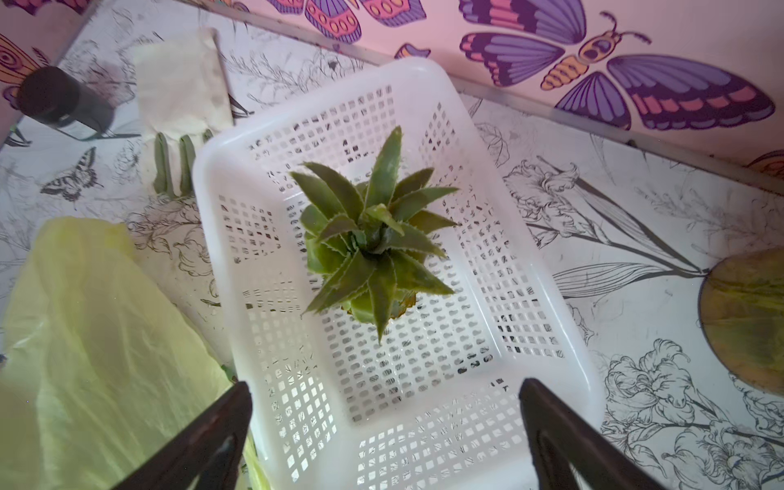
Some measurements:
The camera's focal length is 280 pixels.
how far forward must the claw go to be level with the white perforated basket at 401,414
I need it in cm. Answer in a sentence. Along where the gripper points, the separation between its tips and the white perforated basket at 401,414 is 12.9 cm.
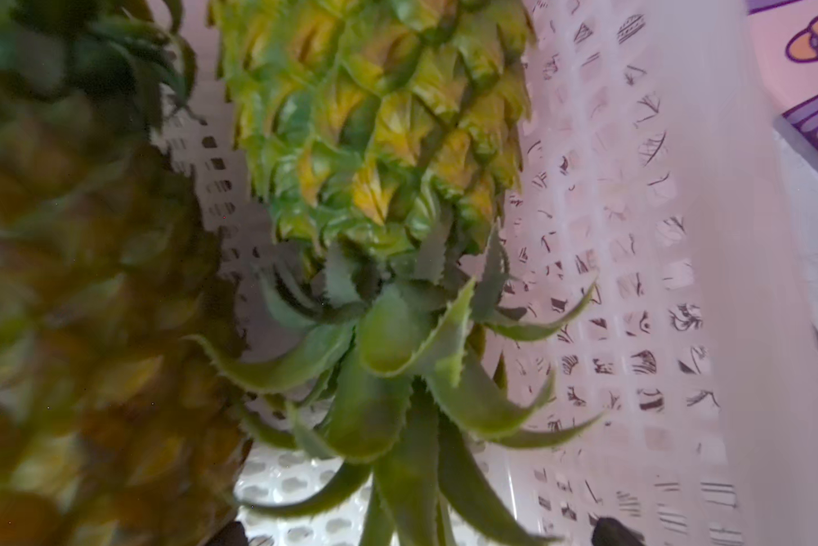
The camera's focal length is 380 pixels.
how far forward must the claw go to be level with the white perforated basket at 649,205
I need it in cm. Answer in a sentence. Along where the gripper points, the separation between its tips and the white perforated basket at 649,205 is 4.3 cm.
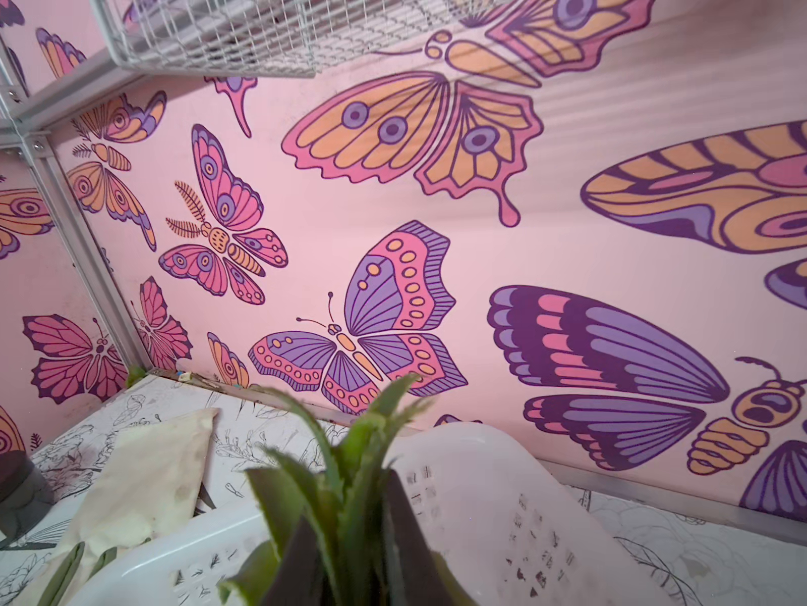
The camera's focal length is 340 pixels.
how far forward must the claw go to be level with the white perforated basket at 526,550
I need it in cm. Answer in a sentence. Along where the gripper points, the separation between its tips and the white perforated basket at 526,550 is 5.1 cm.
